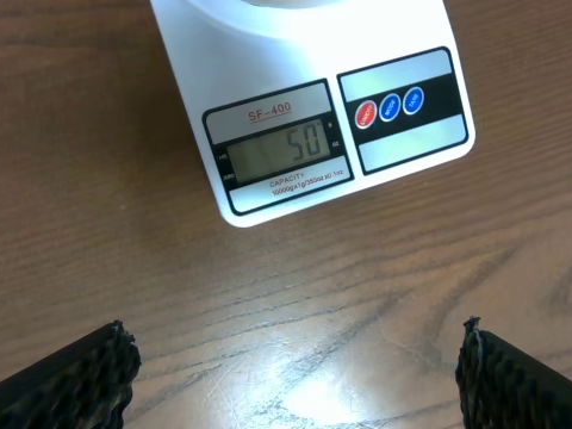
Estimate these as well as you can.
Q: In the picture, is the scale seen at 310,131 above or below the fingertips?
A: above
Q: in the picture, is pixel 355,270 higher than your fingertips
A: yes
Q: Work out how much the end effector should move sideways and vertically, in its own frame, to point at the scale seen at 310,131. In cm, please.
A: 0.5 centimetres right, 2.2 centimetres up
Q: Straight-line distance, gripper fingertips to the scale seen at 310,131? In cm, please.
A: approx 13.3 centimetres
